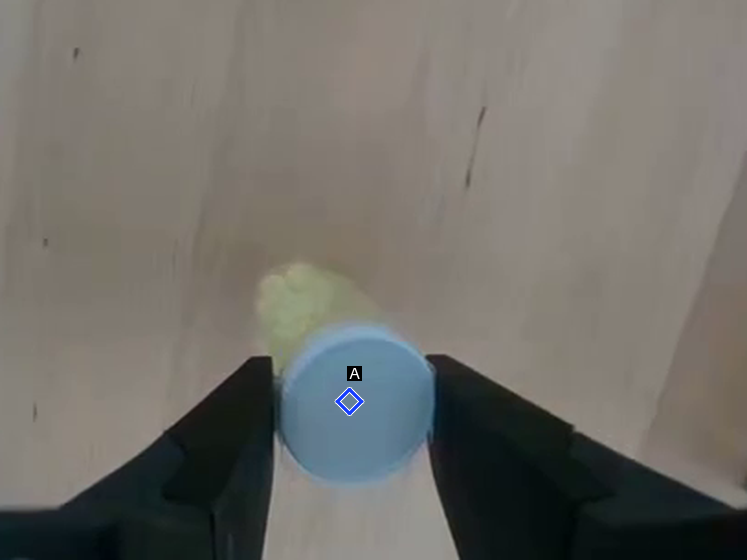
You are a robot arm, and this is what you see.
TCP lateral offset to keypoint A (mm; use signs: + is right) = -2
